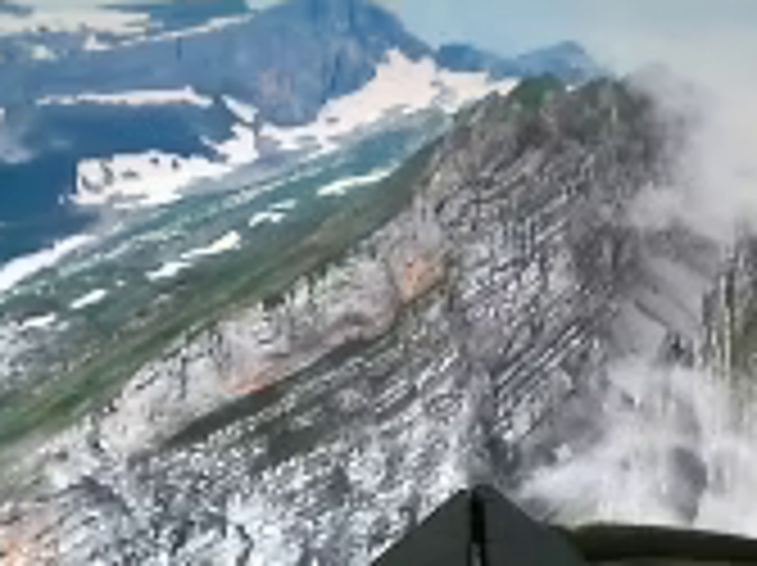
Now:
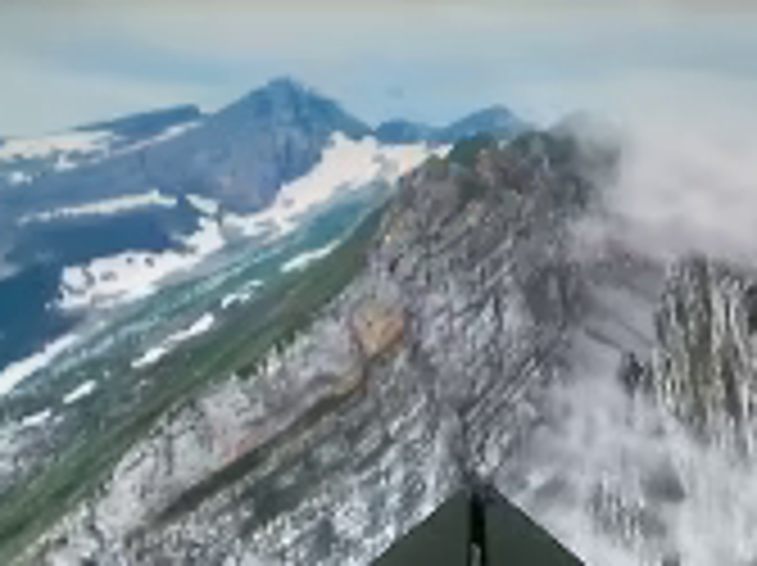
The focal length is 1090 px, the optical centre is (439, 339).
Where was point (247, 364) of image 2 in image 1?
[274, 293]
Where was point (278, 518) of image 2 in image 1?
[291, 459]
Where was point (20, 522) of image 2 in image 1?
[20, 430]
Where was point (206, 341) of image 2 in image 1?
[232, 262]
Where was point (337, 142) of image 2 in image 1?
[393, 60]
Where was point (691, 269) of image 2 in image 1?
[746, 253]
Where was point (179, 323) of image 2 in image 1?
[202, 237]
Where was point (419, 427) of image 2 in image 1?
[447, 383]
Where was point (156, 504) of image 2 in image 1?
[164, 429]
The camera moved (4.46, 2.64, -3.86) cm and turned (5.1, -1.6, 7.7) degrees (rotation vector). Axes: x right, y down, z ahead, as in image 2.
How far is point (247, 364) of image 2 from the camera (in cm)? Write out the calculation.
Match in image 1: (274, 293)
Lens distortion: small
With the camera's turn undone = (274, 293) rotated by (-5.1, 1.6, -7.7) degrees = (307, 410)
Shift in x = 307 − 247 = 60 px
Pixels from centre = 307 − 439 = -132 px
Depth = (focal length × move right − pixels from centre × move ahead) / shift = (1090 × 4.46 − (-132) × (-3.86)) / 60 = (4861.4 − 509.52) / 60 = 4351.88 / 60 = 72.5 cm
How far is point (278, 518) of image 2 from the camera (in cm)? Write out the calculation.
Match in image 1: (291, 459)
Lens distortion: small
With the camera's turn undone = (291, 459) rotated by (-5.1, 1.6, -7.7) degrees = (344, 575)
Shift in x = 344 − 278 = 66 px
Pixels from centre = 344 − 439 = -95 px
Depth = (focal length × move right − pixels from centre × move ahead) / shift = (1090 × 4.46 − (-95) × (-3.86)) / 66 = (4861.4 − 366.7) / 66 = 4494.7 / 66 = 68.1 cm
